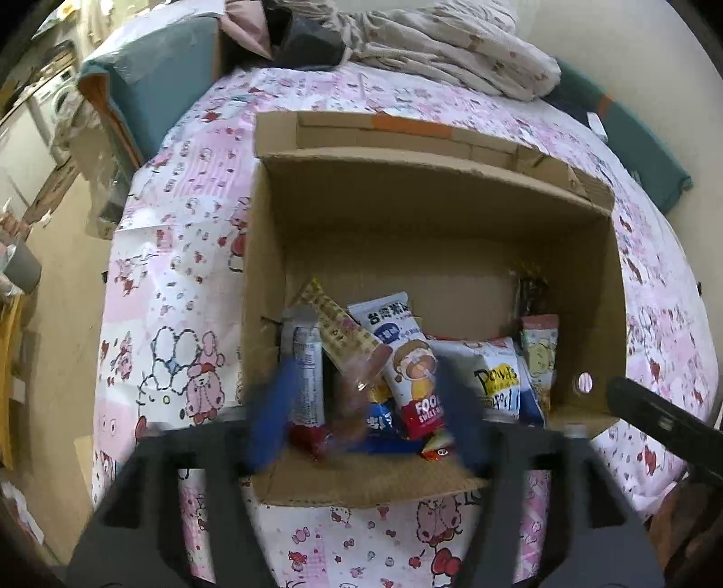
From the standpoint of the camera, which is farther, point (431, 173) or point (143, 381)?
point (143, 381)

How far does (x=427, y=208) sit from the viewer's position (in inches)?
7.53

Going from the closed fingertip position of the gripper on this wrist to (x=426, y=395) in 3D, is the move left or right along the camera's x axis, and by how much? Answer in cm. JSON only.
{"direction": "right", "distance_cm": 4.0}

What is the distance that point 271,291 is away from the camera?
16.8 cm

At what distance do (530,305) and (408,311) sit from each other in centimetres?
13.9

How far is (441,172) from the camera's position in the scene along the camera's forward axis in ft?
0.48

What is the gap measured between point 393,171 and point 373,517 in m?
0.25

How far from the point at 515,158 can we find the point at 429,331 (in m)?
0.27

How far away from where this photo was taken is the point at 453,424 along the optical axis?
3.27 inches

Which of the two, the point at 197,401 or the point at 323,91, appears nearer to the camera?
the point at 197,401

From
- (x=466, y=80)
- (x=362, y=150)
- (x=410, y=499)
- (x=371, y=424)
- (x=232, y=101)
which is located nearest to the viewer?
(x=410, y=499)

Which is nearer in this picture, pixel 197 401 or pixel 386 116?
pixel 197 401

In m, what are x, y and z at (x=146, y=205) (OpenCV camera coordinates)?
(-0.292, -0.114, 0.278)

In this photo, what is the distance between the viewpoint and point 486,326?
0.23m

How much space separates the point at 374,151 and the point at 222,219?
22.4cm

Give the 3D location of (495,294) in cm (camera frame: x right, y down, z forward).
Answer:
(12.4, 0.4, 24.1)

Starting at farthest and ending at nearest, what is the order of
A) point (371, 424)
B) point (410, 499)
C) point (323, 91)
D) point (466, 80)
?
1. point (466, 80)
2. point (323, 91)
3. point (371, 424)
4. point (410, 499)

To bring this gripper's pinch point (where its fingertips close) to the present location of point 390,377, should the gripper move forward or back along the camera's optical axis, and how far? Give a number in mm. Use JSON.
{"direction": "forward", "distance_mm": 39}

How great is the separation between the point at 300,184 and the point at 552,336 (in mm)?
238

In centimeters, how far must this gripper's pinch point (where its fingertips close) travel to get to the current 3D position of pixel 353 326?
5.0

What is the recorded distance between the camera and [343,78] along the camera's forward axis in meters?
0.56

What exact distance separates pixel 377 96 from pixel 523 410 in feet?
2.08

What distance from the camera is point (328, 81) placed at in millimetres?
533

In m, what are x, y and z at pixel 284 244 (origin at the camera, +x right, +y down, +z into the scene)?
(-0.062, -0.035, 0.210)

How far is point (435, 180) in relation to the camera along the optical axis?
0.15m

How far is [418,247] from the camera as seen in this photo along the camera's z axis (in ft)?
0.78

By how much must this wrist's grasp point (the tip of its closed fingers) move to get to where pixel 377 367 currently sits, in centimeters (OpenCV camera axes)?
(0.9, 1.3, 3.8)
